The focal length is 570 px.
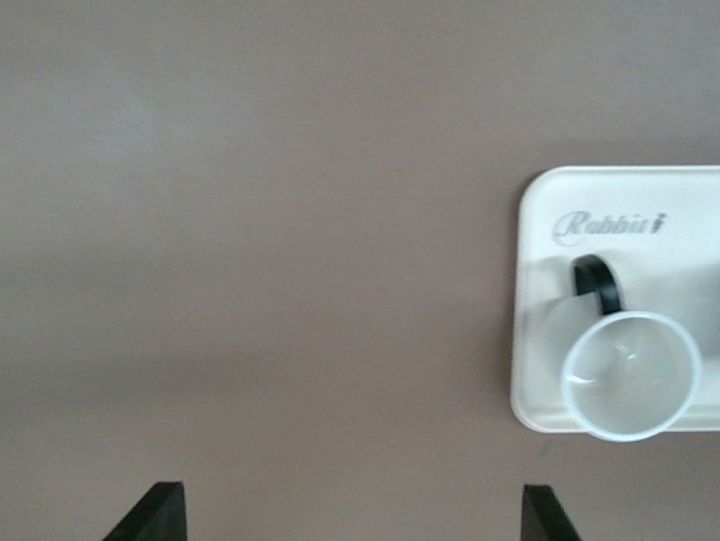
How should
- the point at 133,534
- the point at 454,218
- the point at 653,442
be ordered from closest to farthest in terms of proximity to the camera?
the point at 133,534, the point at 454,218, the point at 653,442

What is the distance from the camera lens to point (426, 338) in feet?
1.528

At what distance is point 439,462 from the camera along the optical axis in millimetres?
487

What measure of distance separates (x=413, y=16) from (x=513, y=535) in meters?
0.442

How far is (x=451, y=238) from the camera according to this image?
449mm

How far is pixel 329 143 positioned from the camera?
440mm

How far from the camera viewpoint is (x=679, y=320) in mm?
448

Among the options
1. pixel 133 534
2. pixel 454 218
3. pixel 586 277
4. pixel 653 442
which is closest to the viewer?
pixel 133 534

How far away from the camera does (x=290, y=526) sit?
50.7 cm

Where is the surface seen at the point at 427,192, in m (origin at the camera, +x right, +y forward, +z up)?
(0.053, 0.443, 0.060)

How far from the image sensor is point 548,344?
0.441 metres

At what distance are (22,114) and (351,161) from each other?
25.0 cm

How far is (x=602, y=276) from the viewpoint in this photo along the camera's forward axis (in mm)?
404

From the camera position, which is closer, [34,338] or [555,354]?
[555,354]

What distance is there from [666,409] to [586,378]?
0.222 ft

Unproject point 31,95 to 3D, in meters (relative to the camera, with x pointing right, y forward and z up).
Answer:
(-0.245, 0.443, 0.130)

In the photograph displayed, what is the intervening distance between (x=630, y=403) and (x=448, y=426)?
149mm

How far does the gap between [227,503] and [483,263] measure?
309mm

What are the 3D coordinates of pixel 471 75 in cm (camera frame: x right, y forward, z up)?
(8.3, 42.5, 14.3)

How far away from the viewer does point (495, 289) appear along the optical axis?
0.455 metres

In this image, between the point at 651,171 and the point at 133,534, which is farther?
the point at 651,171

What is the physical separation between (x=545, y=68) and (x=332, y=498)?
1.297 ft
